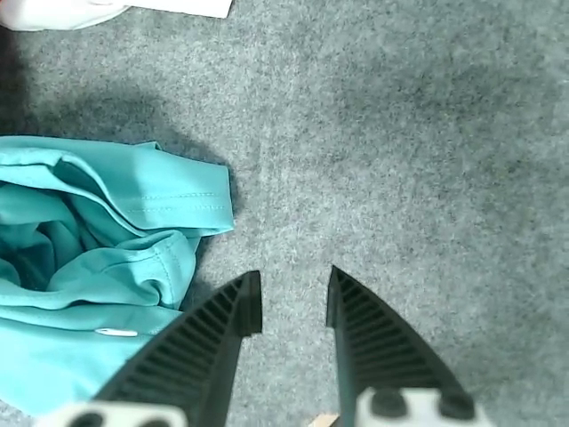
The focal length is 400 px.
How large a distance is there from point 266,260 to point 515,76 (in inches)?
6.26

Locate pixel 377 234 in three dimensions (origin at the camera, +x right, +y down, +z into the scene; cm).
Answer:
(5.2, 1.1, 22.2)

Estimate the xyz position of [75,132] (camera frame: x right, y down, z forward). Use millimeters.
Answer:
(-112, -44, 216)

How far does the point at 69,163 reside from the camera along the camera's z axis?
0.16 m

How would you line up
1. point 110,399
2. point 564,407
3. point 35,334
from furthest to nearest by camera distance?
point 564,407 → point 35,334 → point 110,399

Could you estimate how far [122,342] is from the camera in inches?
7.30

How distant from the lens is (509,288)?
22.7 cm

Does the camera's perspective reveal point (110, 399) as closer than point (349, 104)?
Yes

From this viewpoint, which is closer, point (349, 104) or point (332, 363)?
point (349, 104)

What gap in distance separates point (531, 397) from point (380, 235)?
0.454ft

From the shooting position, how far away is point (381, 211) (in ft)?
0.72

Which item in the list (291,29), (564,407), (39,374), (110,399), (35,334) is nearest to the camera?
(110,399)

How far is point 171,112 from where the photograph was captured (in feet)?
0.69

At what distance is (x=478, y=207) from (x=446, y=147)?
3.8 cm

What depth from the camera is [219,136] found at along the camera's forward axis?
0.21 meters

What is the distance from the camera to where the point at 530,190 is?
21.3 centimetres

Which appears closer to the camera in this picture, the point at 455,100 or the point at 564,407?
the point at 455,100

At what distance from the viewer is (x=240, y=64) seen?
0.666 ft

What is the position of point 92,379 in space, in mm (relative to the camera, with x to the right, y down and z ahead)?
(-106, 91, 224)

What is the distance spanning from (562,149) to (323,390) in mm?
188

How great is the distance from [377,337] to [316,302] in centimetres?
13.7

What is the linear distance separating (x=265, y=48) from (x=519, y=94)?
0.13 meters

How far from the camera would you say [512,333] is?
9.15 inches
